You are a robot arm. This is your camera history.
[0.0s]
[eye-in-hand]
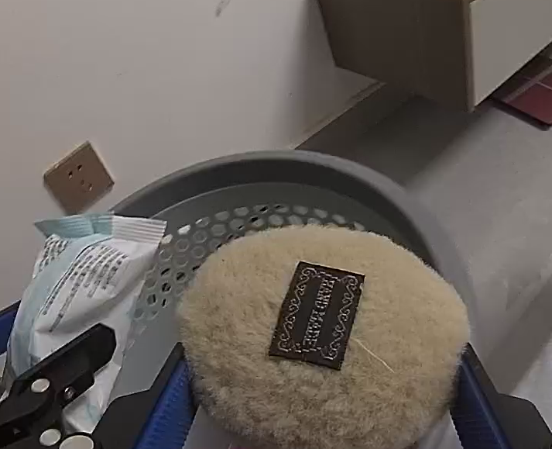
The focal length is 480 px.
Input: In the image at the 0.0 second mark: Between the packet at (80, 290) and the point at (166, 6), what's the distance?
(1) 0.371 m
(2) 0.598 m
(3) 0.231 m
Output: 2
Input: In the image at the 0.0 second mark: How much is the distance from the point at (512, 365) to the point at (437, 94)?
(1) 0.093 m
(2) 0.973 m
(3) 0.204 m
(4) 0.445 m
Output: 4
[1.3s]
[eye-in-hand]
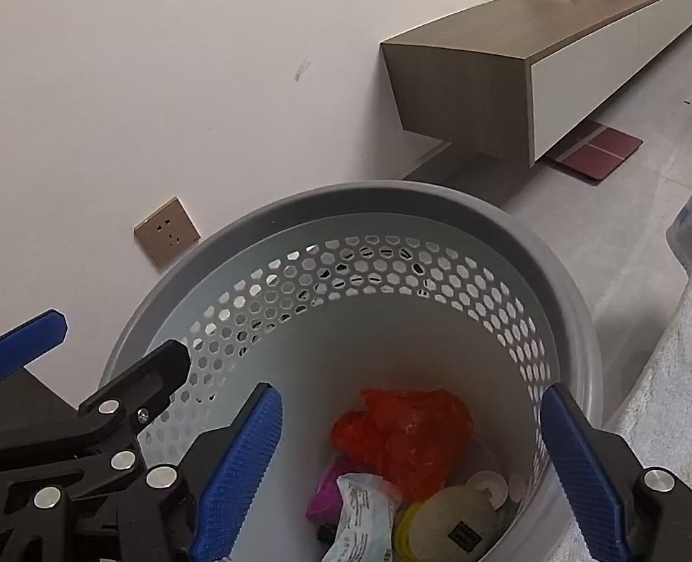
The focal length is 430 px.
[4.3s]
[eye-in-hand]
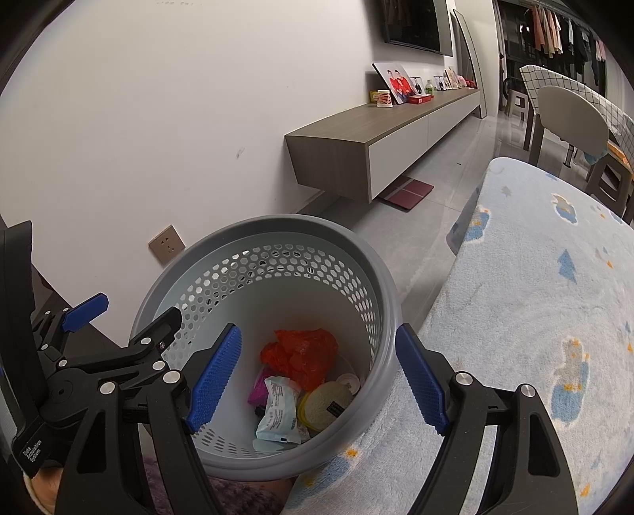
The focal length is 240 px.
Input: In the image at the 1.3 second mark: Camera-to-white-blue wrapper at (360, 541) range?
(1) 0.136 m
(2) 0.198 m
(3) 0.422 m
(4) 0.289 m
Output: 4
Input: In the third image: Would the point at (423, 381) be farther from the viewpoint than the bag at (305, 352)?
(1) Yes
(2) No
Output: 2
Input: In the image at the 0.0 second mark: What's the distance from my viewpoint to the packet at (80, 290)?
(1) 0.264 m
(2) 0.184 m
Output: 2
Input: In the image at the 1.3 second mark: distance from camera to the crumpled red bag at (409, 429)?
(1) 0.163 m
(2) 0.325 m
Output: 2
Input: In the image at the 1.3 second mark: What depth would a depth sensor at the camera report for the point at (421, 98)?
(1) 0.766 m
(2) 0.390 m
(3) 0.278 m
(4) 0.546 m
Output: 1
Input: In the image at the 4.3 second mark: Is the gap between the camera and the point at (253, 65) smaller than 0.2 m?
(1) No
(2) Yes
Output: 1
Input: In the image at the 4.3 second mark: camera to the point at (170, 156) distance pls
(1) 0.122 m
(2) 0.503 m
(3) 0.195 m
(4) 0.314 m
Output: 2
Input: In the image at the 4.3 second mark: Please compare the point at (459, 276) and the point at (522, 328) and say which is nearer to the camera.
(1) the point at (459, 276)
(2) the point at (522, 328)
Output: 2
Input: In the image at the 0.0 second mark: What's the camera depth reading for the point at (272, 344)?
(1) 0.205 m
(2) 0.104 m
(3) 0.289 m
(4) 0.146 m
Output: 2
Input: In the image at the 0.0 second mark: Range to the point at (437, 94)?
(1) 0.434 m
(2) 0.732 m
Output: 2
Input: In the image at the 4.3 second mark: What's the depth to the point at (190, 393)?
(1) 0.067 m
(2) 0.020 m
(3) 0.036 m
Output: 1
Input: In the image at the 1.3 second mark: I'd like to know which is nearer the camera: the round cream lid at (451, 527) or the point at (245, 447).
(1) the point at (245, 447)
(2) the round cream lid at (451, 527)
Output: 1
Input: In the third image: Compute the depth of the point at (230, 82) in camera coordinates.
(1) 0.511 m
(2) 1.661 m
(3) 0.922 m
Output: 1
